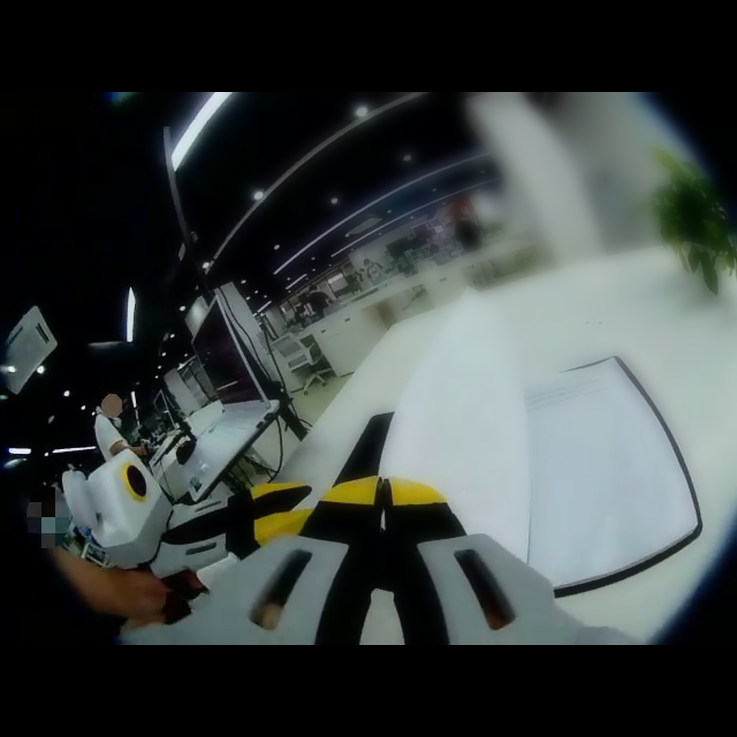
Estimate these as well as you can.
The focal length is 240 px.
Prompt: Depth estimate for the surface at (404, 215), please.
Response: 5.08 metres.

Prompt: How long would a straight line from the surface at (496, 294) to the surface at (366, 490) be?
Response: 0.92 metres.

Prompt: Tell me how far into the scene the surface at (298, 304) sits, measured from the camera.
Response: 5.03 metres.

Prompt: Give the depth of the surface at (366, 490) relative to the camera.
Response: 0.10 metres.

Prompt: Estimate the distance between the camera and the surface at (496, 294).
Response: 0.81 metres.

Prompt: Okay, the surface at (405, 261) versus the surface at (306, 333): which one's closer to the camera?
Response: The surface at (306, 333).

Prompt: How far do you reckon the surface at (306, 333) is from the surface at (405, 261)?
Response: 3.27 metres.

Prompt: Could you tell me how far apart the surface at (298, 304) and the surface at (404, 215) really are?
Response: 3.39 metres.

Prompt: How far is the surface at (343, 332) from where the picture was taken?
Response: 2.70 metres.

